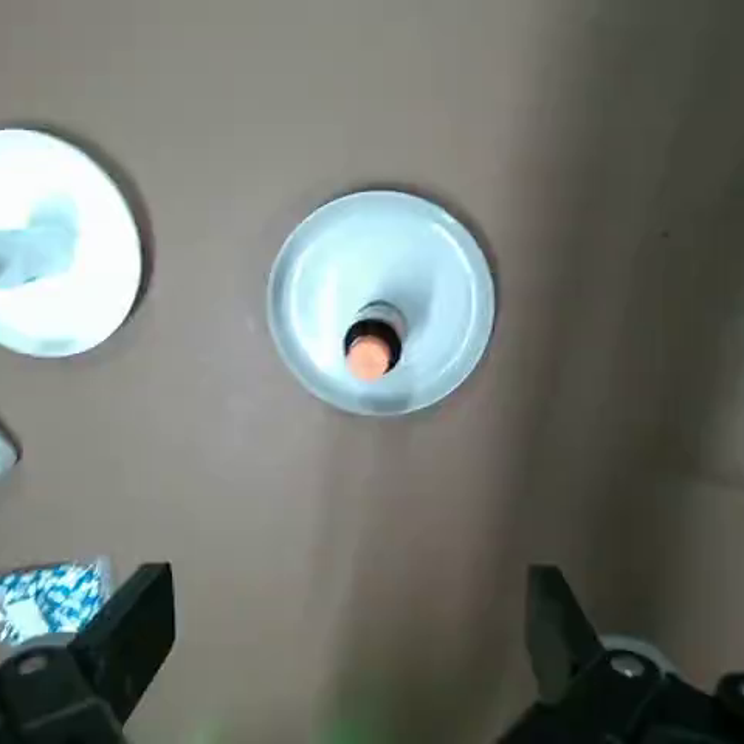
the white plate @ x=388, y=247 width estimate:
18.5 centimetres
camera range to the white plate @ x=388, y=247:
49.0 centimetres
